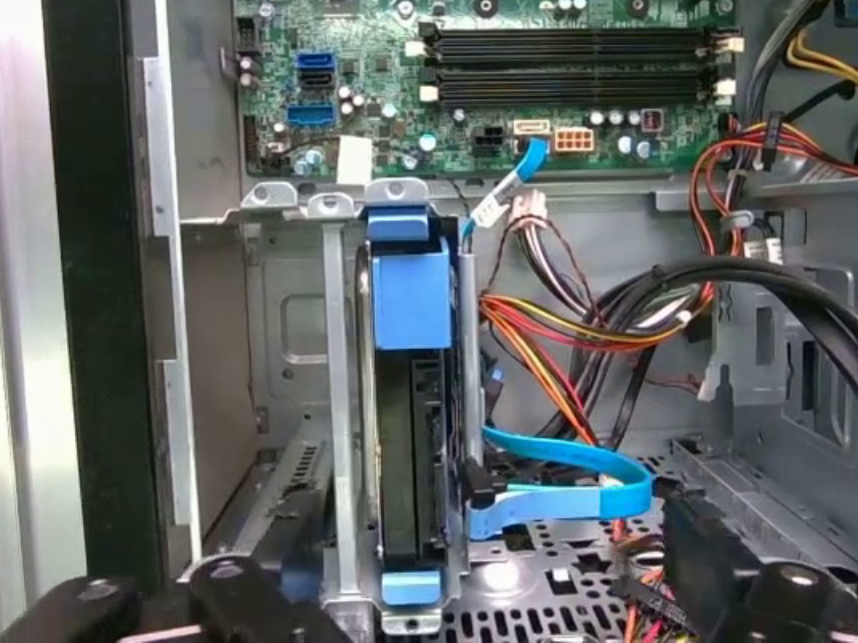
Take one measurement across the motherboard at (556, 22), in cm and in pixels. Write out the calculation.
Actual size ≈ 24.5 cm
Edge pixels: (236, 27), (734, 20)
Apparent size = √((734 - 236)² + (27 - 20)²) = 498 px
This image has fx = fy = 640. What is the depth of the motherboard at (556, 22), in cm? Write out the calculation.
Distance = focal length × actual size / apparent size = 640 × 24.5 / 498 = 31.5 cm
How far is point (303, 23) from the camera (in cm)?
30.6
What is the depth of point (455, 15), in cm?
30.9
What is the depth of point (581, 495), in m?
0.157
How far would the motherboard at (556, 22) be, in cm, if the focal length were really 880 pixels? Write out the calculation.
Distance = focal length × actual size / apparent size = 880 × 24.5 / 498 = 43.3 cm
